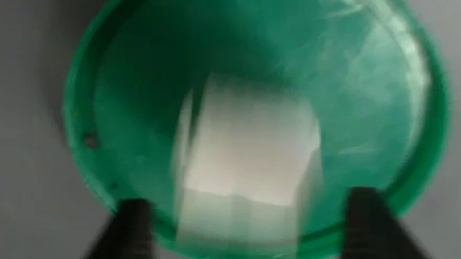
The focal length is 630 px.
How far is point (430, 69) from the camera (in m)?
0.14
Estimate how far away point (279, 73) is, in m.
0.14
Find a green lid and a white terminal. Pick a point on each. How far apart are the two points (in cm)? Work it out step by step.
Green lid: at (301, 16), depth ~ 13.3 cm
White terminal: at (250, 155), depth ~ 13.9 cm
Difference across the image ~ 3.2 cm
Depth difference = 13.9 - 13.3 = 0.6 cm
Distance = sqrt(difference across the image**2 + depth difference**2) = sqrt(3.2**2 + 0.6**2) = 3.3 cm
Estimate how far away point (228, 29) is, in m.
0.14
